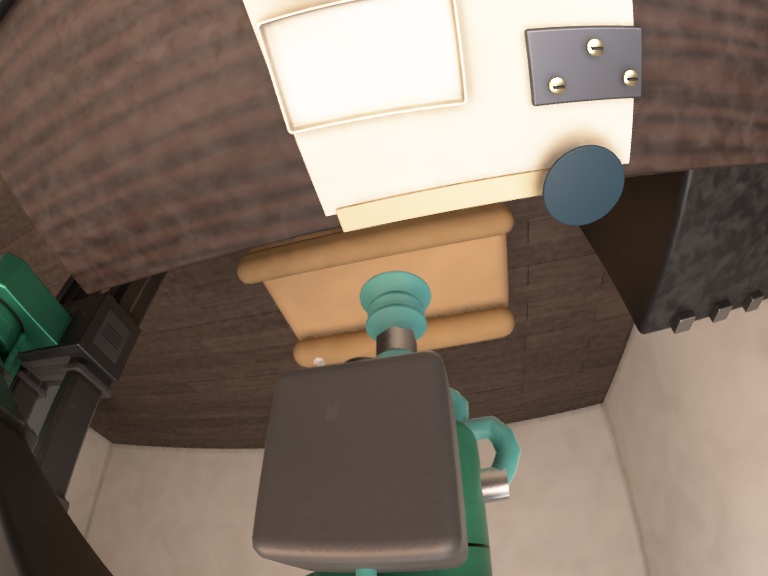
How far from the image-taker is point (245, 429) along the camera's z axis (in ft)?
9.366

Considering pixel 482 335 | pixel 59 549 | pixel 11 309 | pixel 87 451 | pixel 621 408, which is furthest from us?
pixel 87 451

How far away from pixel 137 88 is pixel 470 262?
50.17 inches

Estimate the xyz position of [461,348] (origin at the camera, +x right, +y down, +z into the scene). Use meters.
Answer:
(0.426, 0.332, 2.090)

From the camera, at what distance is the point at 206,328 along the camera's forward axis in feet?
6.493

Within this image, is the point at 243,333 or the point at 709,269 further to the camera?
the point at 243,333

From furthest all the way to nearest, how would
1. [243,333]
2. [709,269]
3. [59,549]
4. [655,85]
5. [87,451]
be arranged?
[87,451] > [243,333] > [709,269] > [655,85] > [59,549]

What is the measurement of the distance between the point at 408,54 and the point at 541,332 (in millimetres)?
1869

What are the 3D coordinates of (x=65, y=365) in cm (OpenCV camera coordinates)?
(-74.5, 18.1, 68.3)

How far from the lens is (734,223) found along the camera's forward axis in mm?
635

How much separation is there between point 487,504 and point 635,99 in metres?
2.661

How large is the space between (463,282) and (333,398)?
5.021ft

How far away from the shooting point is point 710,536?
107.2 cm

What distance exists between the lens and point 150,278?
0.973 meters

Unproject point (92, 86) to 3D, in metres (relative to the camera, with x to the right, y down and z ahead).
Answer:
(-0.439, -0.303, 0.413)

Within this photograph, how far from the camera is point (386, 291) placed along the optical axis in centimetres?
12.7

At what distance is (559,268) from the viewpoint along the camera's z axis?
5.535 ft

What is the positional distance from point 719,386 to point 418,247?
138.7 centimetres

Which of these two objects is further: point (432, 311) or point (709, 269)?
point (432, 311)

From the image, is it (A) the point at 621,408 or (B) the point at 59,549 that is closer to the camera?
(B) the point at 59,549

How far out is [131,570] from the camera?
235.1 cm

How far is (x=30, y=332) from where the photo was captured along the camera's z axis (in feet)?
2.161

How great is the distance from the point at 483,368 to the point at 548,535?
1299 millimetres
